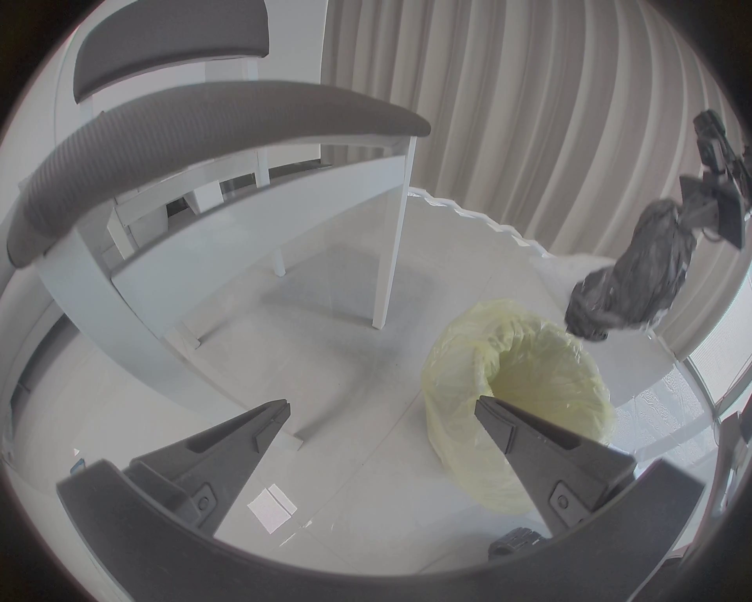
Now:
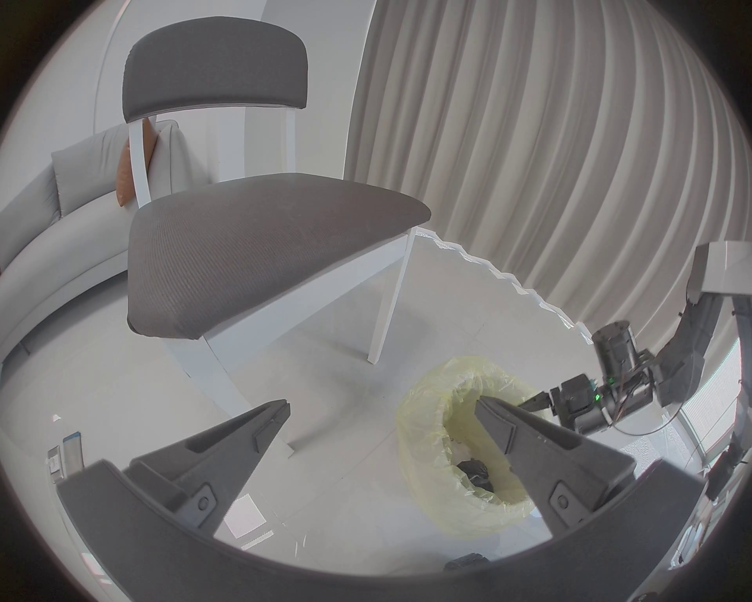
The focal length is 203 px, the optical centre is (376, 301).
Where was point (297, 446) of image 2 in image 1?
[305, 434]
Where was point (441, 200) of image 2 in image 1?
[427, 156]
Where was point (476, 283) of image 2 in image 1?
[476, 237]
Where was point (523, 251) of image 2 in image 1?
[520, 200]
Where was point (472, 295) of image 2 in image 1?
[473, 249]
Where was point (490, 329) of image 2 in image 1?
[499, 281]
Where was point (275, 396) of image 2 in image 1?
[273, 381]
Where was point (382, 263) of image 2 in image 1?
[379, 188]
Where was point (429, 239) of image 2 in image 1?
[420, 198]
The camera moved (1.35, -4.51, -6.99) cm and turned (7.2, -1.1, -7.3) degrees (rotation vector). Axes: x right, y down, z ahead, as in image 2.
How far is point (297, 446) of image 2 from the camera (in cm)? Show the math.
In image 1: (305, 434)
Lens distortion: too large to triangulate
Depth: about 37.2 cm
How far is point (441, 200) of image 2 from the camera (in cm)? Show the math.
In image 1: (427, 156)
Lens distortion: too large to triangulate
Depth: about 134.7 cm
